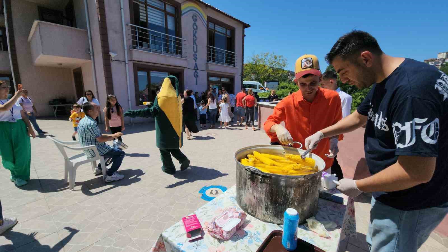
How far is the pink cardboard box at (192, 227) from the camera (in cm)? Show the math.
Edges: (189, 215), (196, 238)
Real size ~ 16.4 cm
Size in the image = sqrt((196 - 189)**2 + (238 - 215)**2) = 24 px
Focal length ~ 190 px
Distance = focal length * real size / size in the image = 190 * 16.4 / 24 = 129.8 cm
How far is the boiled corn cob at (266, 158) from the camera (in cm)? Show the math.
Edges: (254, 151), (278, 166)
Real size ~ 22.3 cm
Size in the image = sqrt((278 - 254)**2 + (166 - 151)**2) = 28 px
Distance = focal length * real size / size in the image = 190 * 22.3 / 28 = 151.3 cm
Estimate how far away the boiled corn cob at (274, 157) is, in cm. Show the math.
Edges: (261, 154), (284, 158)
Real size ~ 20.1 cm
Size in the image = sqrt((284 - 261)**2 + (158 - 154)**2) = 23 px
Distance = focal length * real size / size in the image = 190 * 20.1 / 23 = 166.0 cm
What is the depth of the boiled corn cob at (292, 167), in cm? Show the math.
Edges: (282, 169), (302, 165)
Real size ~ 15.2 cm
Size in the image = sqrt((302 - 282)**2 + (169 - 165)**2) = 20 px
Distance = focal length * real size / size in the image = 190 * 15.2 / 20 = 144.4 cm
